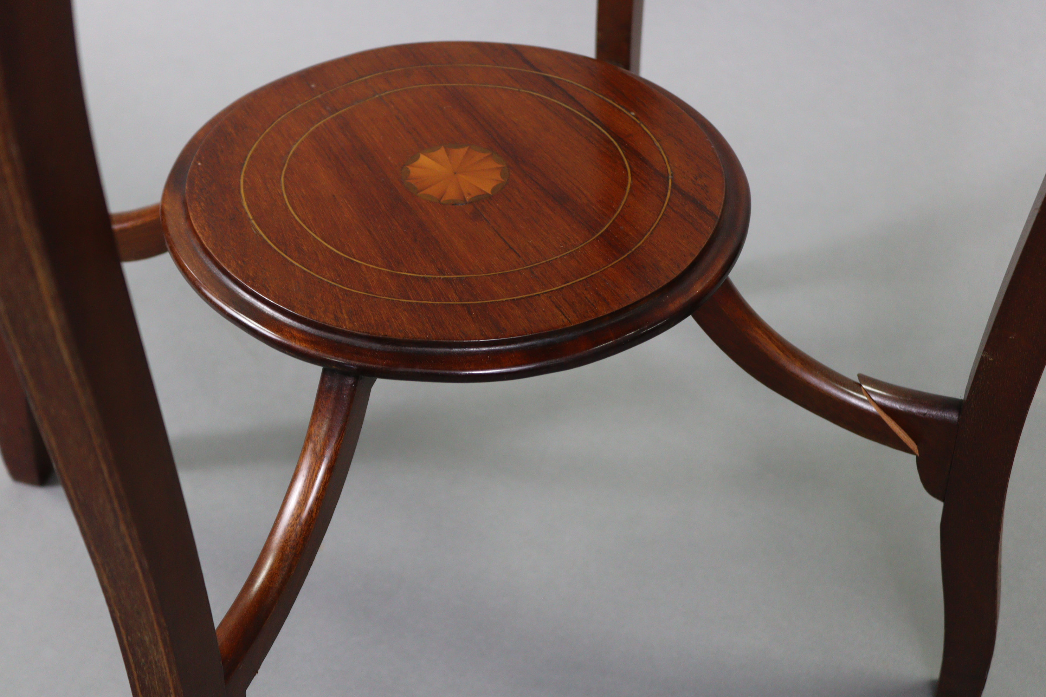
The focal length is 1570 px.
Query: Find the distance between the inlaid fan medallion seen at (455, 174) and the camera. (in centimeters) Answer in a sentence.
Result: I'd say 83.1 centimeters.
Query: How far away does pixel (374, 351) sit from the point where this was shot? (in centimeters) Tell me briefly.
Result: Maybe 72.1 centimeters.
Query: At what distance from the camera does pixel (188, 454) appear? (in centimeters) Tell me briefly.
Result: 106.8 centimeters, roughly.
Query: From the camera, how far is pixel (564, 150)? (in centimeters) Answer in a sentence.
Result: Its depth is about 84.7 centimeters.
